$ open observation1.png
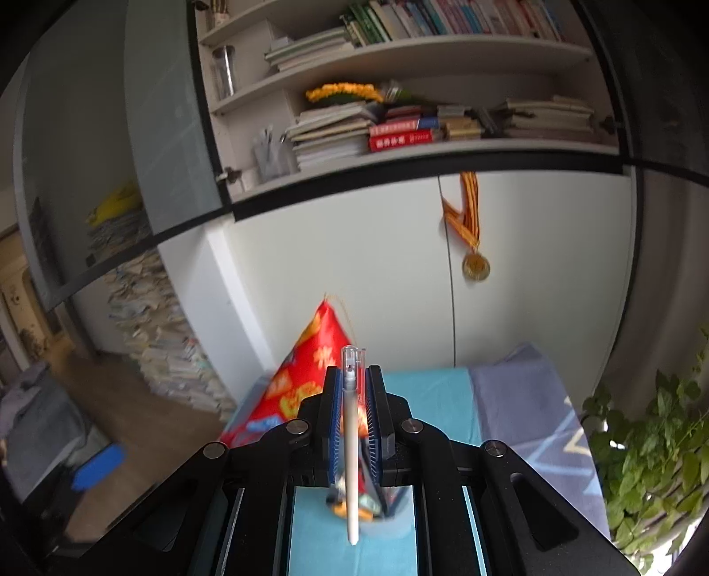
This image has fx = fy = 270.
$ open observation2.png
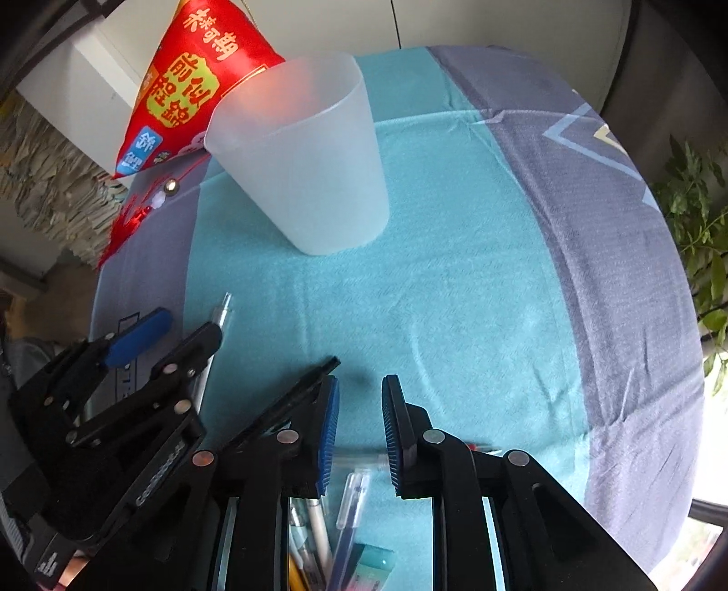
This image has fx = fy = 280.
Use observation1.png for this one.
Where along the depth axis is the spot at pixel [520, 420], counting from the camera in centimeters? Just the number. 31.3
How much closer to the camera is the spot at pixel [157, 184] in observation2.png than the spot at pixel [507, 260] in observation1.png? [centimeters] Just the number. 29.0
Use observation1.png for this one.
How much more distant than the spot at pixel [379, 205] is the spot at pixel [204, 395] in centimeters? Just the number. 59.2
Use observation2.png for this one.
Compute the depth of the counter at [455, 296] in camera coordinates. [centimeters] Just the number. 14.5
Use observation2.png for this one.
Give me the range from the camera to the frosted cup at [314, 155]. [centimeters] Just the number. 8.9
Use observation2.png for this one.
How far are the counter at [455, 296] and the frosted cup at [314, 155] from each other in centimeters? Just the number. 10.0
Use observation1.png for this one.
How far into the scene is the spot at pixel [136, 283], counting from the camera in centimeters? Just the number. 90.7
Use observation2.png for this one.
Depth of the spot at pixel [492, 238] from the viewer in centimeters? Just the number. 14.9
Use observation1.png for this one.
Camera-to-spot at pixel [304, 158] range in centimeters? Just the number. 58.1
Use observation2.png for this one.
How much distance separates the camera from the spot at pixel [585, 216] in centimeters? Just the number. 13.8
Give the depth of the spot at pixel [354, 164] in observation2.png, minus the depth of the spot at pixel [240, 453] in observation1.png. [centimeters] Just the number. 3.3
